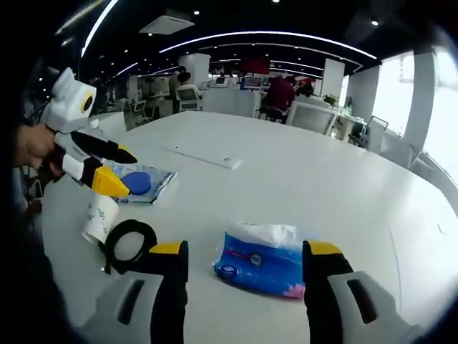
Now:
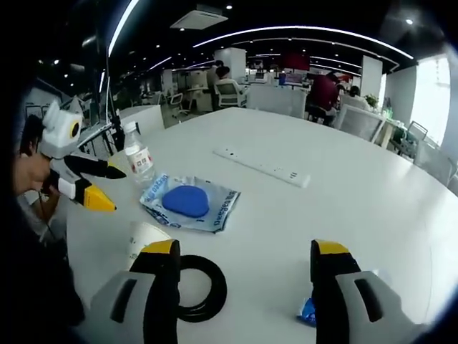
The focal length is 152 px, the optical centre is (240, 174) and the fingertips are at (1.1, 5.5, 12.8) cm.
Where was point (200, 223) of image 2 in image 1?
[142, 197]
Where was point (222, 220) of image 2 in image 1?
[157, 192]
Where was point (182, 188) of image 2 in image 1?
[133, 173]
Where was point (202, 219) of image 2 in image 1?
[144, 194]
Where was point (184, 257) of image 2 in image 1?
[125, 221]
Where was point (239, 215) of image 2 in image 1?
[174, 191]
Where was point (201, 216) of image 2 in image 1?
[144, 192]
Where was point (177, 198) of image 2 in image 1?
[128, 181]
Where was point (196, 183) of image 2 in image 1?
[143, 170]
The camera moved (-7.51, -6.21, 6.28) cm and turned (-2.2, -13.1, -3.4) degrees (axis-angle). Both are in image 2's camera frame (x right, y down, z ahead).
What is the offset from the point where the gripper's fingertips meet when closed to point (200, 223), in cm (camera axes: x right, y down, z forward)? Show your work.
In image 1: (142, 197)
Lens distortion: large, but it has little effect on this depth
Without the rotation = (142, 197) rotated by (2.2, 13.1, 3.4) degrees = (185, 185)
Disparity in y = 185 - 223 = -38 px
Pixels from centre = 185 - 174 = 11 px
Depth = (focal length · move down - pixels from centre · move ahead) / disparity = (152 · (-6.21) - 11 · 6.28) / (-38) = (-943.92 - 69.08) / (-38) = -1013 / (-38) = 26.7 cm
Right of the camera ≈ -7.3 cm
Down from the camera ≈ 9.2 cm
From the fingertips = (right, down, depth) - fingertips = (-7.3, 9.2, 26.7) - (1.1, 5.5, 12.8) = (-8.4, 3.7, 13.9) cm
Between the fingers? no
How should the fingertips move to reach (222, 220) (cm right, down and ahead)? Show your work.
In image 1: (157, 192)
Lens distortion: large, but it has little effect on this depth
Without the rotation = (157, 192) rotated by (2.2, 13.1, 3.4) degrees = (197, 181)
Disparity in y = 181 - 220 = -39 px
Pixels from centre = 181 - 174 = 7 px
Depth = (focal length · move down - pixels from centre · move ahead) / disparity = (152 · (-6.21) - 7 · 6.28) / (-39) = (-943.92 - 43.96) / (-39) = -987.88 / (-39) = 25.3 cm
Right of the camera ≈ -3.0 cm
Down from the camera ≈ 8.0 cm
From the fingertips = (right, down, depth) - fingertips = (-3.0, 8.0, 25.3) - (1.1, 5.5, 12.8) = (-4.1, 2.5, 12.5) cm
Between the fingers? no
